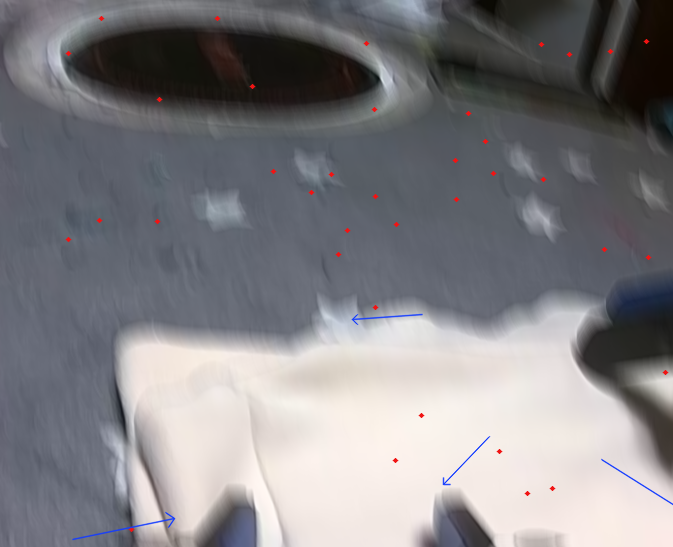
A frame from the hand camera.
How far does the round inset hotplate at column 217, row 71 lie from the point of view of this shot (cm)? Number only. 50.9
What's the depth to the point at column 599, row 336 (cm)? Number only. 22.9
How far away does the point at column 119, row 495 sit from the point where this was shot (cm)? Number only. 18.2
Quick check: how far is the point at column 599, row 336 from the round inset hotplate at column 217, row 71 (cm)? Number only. 37.0
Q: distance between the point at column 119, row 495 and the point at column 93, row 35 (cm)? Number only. 46.2
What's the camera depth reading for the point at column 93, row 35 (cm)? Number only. 54.2
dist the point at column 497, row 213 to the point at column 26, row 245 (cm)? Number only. 23.3
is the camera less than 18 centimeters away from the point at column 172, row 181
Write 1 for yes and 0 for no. 0
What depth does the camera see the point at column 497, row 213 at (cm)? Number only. 37.4
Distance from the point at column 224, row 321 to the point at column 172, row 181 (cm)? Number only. 11.0
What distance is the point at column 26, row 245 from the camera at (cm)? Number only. 27.7
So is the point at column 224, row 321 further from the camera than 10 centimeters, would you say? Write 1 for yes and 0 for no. 1
